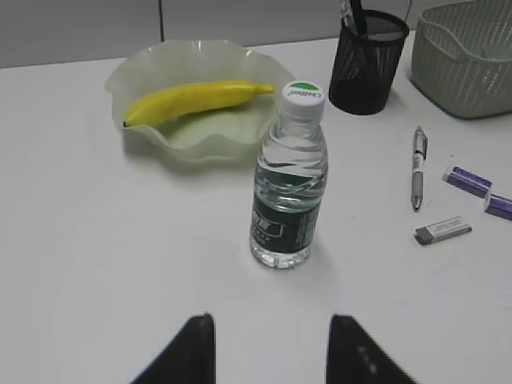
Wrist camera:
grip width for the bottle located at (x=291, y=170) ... 0.055 m.
